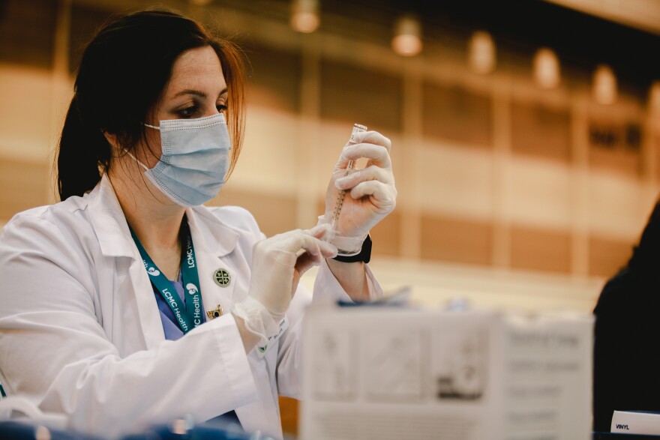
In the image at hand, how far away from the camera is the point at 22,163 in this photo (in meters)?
4.22

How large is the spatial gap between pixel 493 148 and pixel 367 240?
4.76m

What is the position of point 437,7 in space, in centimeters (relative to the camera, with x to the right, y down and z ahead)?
(83, -165, 539)

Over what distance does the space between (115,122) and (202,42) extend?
11.4 inches

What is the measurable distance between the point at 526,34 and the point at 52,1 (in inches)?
147

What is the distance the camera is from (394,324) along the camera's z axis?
1.99ft

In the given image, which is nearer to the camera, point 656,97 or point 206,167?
point 206,167

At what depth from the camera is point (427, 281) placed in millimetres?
5477

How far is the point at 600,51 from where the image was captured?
6336 mm

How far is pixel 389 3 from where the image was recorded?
5375 mm

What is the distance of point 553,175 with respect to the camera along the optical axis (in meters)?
6.41

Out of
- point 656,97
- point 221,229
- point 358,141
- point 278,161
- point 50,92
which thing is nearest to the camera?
point 358,141

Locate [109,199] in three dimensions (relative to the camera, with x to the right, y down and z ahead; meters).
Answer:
(-0.50, -0.05, 1.59)

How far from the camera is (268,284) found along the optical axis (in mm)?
1222

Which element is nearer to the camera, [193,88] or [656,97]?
[193,88]

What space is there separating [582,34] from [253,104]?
293 cm

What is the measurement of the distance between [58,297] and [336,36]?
4.58m

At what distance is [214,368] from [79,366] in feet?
0.78

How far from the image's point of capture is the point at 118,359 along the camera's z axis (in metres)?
1.20

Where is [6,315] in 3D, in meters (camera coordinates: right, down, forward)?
(-0.58, 0.17, 1.25)

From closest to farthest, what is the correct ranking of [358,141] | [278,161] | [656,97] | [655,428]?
[655,428]
[358,141]
[278,161]
[656,97]

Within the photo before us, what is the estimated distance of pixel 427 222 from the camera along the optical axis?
5715 mm

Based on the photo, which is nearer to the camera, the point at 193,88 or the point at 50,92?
the point at 193,88
